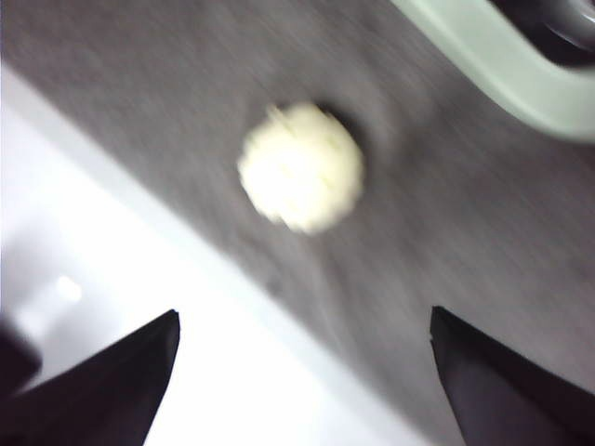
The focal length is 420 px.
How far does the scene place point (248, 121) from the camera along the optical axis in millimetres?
217

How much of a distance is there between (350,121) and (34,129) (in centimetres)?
17.1

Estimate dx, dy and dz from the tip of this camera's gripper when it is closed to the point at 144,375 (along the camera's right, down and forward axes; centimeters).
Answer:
(-3.9, 0.7, -2.3)

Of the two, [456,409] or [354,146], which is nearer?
[456,409]

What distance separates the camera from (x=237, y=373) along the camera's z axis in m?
0.250

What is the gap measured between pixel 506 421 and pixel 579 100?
4.78 inches

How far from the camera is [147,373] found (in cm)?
10.1

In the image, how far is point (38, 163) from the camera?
23.4cm

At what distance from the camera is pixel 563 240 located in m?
0.214

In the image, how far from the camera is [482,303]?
225 mm

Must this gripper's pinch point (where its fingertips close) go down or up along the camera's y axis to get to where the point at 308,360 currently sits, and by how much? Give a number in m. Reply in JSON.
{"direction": "down", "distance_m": 0.051}

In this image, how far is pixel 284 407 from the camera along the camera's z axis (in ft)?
0.825

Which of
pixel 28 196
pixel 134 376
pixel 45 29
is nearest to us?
pixel 134 376

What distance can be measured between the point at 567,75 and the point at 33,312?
29.9 centimetres

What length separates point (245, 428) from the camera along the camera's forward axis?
25.8 cm

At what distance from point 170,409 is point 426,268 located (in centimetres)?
17.8

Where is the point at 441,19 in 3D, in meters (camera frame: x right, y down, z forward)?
(0.049, -0.072, 0.151)

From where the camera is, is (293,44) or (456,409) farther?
(293,44)

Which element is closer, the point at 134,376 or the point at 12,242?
the point at 134,376

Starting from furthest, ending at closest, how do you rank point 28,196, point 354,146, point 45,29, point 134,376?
point 28,196 > point 45,29 > point 354,146 > point 134,376

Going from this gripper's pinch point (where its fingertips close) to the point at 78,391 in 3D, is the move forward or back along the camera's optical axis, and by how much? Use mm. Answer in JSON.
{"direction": "back", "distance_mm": 44}

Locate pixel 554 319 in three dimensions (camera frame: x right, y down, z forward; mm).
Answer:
(132, 52, 223)

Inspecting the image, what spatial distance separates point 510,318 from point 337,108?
0.145m

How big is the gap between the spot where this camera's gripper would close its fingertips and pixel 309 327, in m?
0.121

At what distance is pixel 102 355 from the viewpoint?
9.4 cm

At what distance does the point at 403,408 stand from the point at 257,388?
0.087 metres

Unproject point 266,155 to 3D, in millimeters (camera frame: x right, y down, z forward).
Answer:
(-18, -30, 193)
